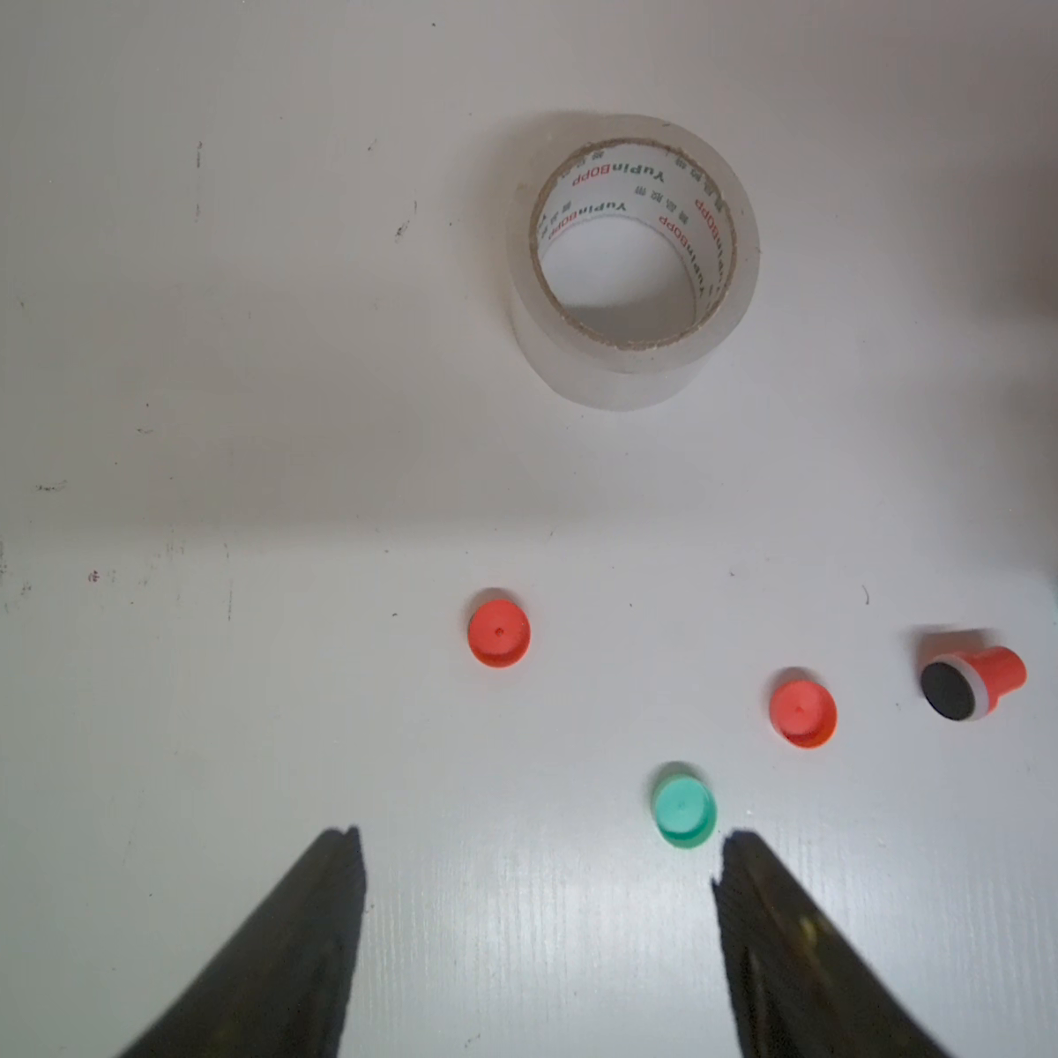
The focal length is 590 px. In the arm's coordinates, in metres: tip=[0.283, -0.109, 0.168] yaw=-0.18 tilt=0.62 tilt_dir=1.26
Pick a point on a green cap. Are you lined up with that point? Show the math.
Green cap: at (683, 807)
Where the gripper would land, going straight down: (510, 711)
Gap right in the picture ≈ 0.072 m
Gap up in the picture ≈ -0.038 m
Picture right, in the arm's axes = (cos(yaw), sin(yaw)) = (cos(-0.18), sin(-0.18)) = (0.984, -0.179)
Picture up, in the arm's axes = (-sin(yaw), cos(yaw)) = (0.179, 0.984)
Move = gap right × picture right + gap up × picture up = 0.072 × (0.984, -0.179) + (-0.038) × (0.179, 0.984) = (0.064, -0.050) m
New position = tip + move = (0.283, -0.109) + (0.064, -0.050) = (0.347, -0.159) m
Length of the move = √(0.064² + (-0.050)²) = 0.081 m
Lined up (within 0.02 m)? 0.081 ≥ 0.02, so no
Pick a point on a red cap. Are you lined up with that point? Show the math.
Red cap: at (499, 633)
Where the gripper would land, going straight down: (510, 711)
Gap right in the picture ≈ -0.005 m
Gap up in the picture ≈ 0.031 m
Picture right, in the arm's axes = (cos(yaw), sin(yaw)) = (cos(-0.18), sin(-0.18)) = (0.984, -0.179)
Picture up, in the arm's axes = (-sin(yaw), cos(yaw)) = (0.179, 0.984)
Move = gap right × picture right + gap up × picture up = -0.005 × (0.984, -0.179) + 0.031 × (0.179, 0.984) = (0.001, 0.031) m
New position = tip + move = (0.283, -0.109) + (0.001, 0.031) = (0.284, -0.078) m
Length of the move = √(0.001² + 0.031²) = 0.031 m
Lined up (within 0.02 m)? 0.031 ≥ 0.02, so no
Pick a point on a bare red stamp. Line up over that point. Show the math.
Bare red stamp: at (970, 684)
Where the gripper would land, going straight down: (510, 711)
Gap right in the picture ≈ 0.182 m
Gap up in the picture ≈ 0.010 m
Picture right, in the arm's axes = (cos(yaw), sin(yaw)) = (cos(-0.18), sin(-0.18)) = (0.984, -0.179)
Picture up, in the arm's axes = (-sin(yaw), cos(yaw)) = (0.179, 0.984)
Move = gap right × picture right + gap up × picture up = 0.182 × (0.984, -0.179) + 0.010 × (0.179, 0.984) = (0.181, -0.023) m
New position = tip + move = (0.283, -0.109) + (0.181, -0.023) = (0.464, -0.132) m
Length of the move = √(0.181² + (-0.023)²) = 0.182 m
Lined up before the move (within 0.02 m)? 0.182 ≥ 0.02, so no
